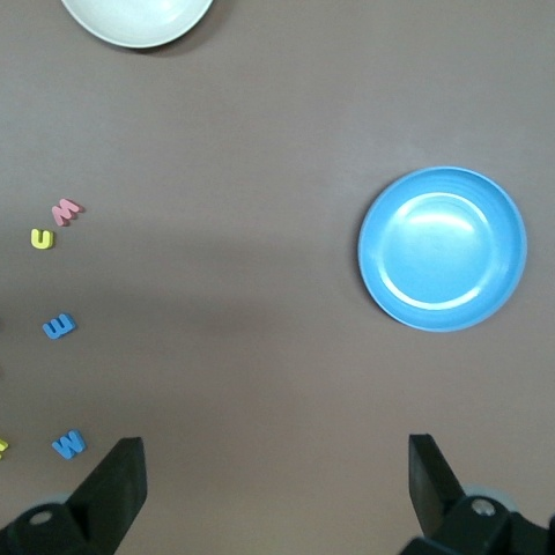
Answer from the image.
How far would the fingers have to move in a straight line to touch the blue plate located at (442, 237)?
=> 17.2 in
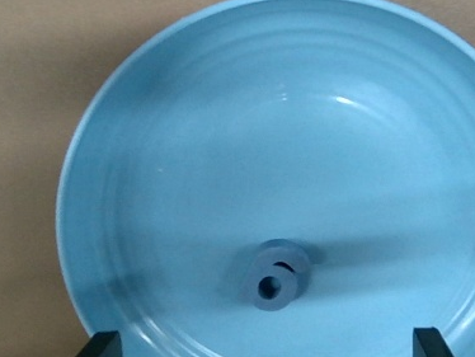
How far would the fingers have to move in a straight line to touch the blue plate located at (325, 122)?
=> 3.4 in
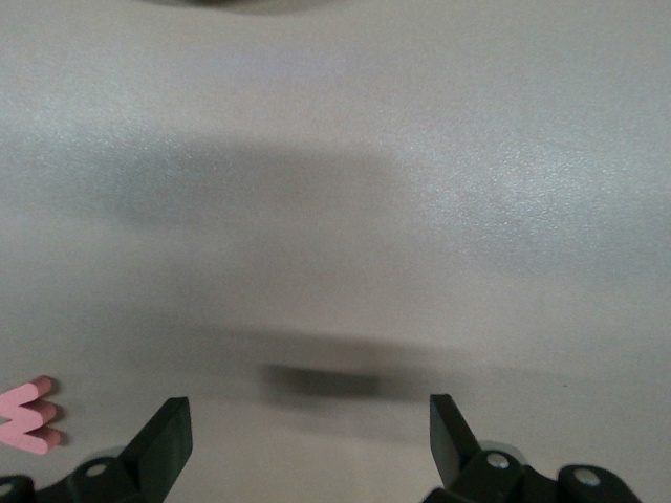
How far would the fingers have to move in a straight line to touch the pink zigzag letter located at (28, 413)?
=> 5.3 in
